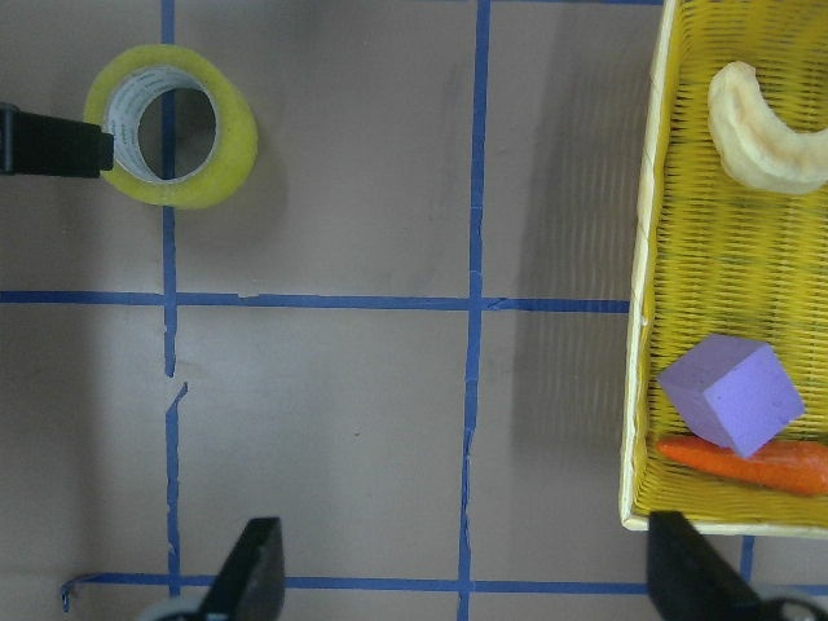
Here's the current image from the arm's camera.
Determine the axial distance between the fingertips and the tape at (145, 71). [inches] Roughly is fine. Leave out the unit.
11
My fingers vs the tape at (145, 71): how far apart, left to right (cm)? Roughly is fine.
left by 20
